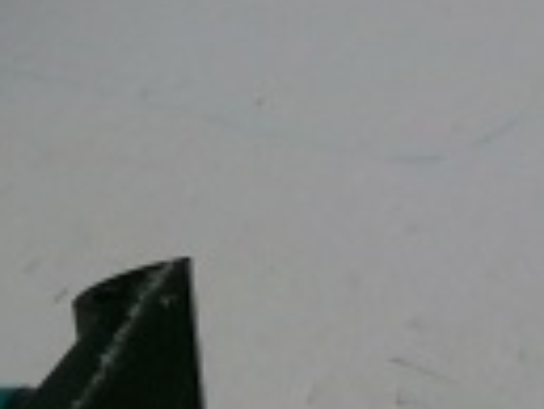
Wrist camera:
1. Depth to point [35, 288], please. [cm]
22 cm
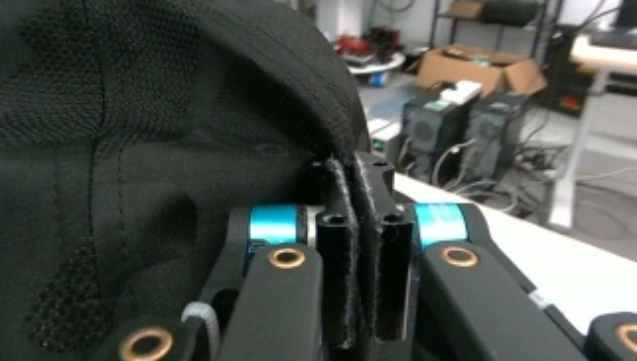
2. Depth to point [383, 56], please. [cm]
306 cm
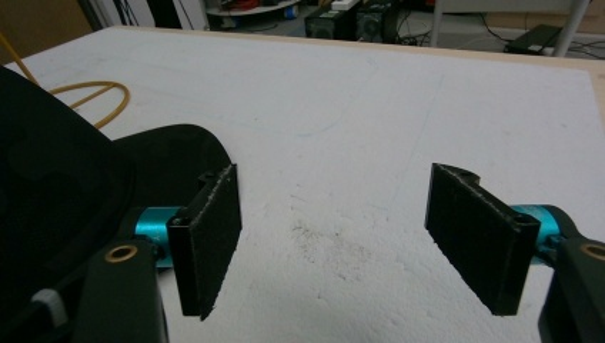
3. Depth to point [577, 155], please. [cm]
21 cm
